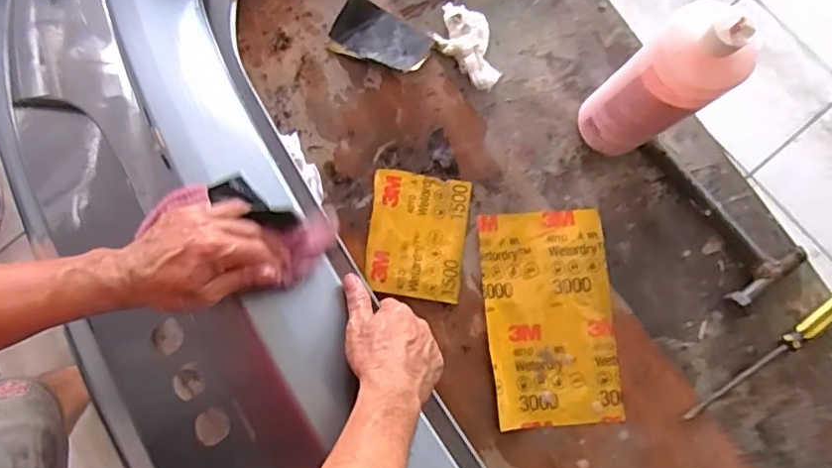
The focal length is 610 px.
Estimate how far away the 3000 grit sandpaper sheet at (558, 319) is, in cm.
67.1
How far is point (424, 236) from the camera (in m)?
0.68
